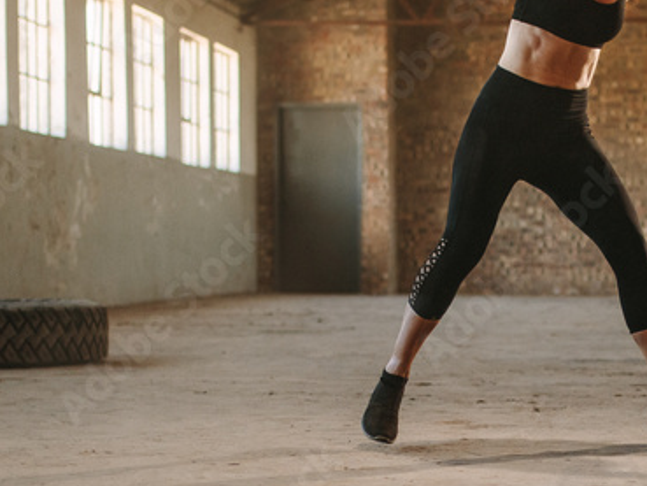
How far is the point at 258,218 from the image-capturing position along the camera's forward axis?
1943cm

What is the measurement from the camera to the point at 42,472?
3.47 m

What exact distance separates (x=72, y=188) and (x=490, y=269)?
7.88 m

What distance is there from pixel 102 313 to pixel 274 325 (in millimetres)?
3914

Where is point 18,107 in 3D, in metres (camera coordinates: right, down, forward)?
(-2.82, -1.24, 12.24)

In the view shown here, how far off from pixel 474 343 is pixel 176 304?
6757mm

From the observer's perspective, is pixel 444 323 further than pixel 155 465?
Yes

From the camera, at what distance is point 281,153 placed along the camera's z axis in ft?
63.9

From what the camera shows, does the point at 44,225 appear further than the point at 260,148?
No

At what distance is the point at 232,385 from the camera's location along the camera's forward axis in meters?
5.95

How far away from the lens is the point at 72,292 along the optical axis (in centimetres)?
1324

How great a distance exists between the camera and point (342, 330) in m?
10.3

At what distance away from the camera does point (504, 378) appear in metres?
6.21

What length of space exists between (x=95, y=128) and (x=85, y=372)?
7958 mm

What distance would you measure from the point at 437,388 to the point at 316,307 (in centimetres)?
869

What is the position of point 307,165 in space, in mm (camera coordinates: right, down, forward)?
(-232, -1122, 19394)

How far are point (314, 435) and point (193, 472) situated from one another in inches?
30.7

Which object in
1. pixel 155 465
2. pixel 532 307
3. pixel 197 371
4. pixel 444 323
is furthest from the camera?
pixel 532 307

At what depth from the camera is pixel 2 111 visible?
39.3 ft

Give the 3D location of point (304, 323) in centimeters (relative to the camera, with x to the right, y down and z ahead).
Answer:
(-17, 70, 1128)

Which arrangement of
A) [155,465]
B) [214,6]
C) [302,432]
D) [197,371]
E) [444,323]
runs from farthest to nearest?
[214,6] > [444,323] > [197,371] > [302,432] > [155,465]

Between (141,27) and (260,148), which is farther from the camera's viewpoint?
(260,148)

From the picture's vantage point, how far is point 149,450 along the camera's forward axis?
3885mm
